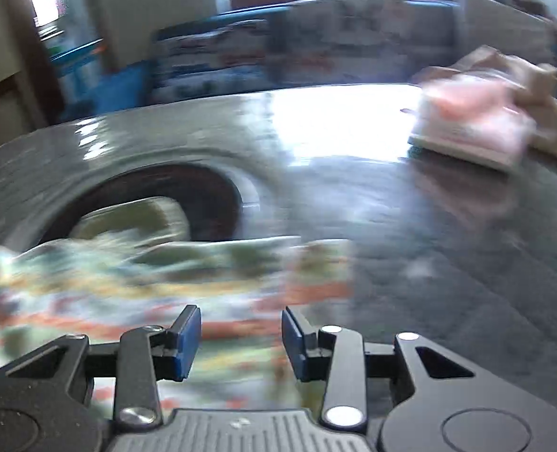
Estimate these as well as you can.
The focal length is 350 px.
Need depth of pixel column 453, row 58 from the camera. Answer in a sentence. Pixel column 453, row 58 lies at roughly 155.3 centimeters from the camera.
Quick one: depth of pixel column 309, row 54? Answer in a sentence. The camera sees pixel column 309, row 54 at a depth of 159.9 centimeters.
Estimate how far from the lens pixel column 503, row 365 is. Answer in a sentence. The depth of pixel column 503, row 365 is 15.3 centimeters.
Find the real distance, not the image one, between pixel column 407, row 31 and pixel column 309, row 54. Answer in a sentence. The actual distance between pixel column 407, row 31 and pixel column 309, row 54 is close to 52.9 centimeters.
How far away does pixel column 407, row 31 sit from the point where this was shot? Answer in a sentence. From the lens, pixel column 407, row 31 is about 148.8 centimeters away.
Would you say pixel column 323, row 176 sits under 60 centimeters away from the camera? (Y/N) Y
